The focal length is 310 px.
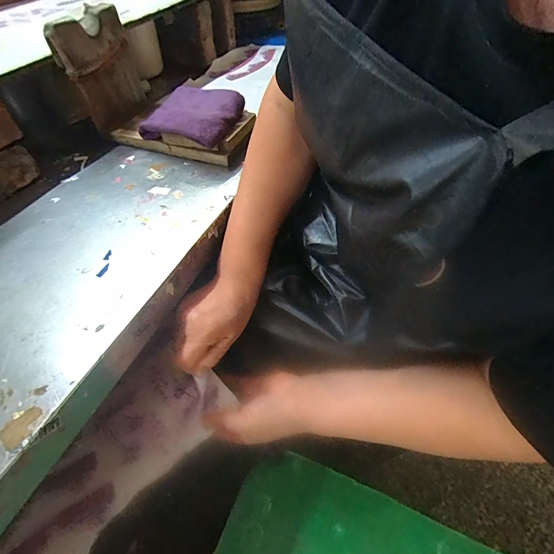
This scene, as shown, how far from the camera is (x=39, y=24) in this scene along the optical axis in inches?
21.55

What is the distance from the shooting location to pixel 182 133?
0.432 m

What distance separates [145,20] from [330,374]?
0.654 m

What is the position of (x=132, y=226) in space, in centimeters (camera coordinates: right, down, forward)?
(-17.5, -6.1, 37.1)

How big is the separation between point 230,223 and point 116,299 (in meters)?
0.156

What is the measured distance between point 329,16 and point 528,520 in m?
1.052

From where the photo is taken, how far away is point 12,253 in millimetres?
350

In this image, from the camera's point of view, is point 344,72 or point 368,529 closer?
point 344,72

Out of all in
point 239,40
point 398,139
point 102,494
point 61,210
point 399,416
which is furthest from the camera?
point 239,40

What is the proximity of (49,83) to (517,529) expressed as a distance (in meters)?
1.250

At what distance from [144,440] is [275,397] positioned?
0.546 feet

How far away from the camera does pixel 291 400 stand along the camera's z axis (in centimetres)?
35.2

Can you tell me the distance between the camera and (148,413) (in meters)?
0.378

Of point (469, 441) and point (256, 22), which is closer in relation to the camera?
point (469, 441)

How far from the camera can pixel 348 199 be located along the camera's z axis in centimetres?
27.2

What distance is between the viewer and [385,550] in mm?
433

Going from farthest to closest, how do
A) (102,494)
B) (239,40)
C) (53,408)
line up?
(239,40)
(102,494)
(53,408)

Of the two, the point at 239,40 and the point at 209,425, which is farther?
the point at 239,40

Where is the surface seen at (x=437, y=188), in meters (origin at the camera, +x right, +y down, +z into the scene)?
(0.099, -0.055, 0.191)

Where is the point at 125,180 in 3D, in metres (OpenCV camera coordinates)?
(-0.213, -0.135, 0.433)

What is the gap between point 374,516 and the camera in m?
0.455

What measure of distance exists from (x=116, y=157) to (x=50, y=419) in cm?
39.1

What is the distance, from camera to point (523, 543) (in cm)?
68.6
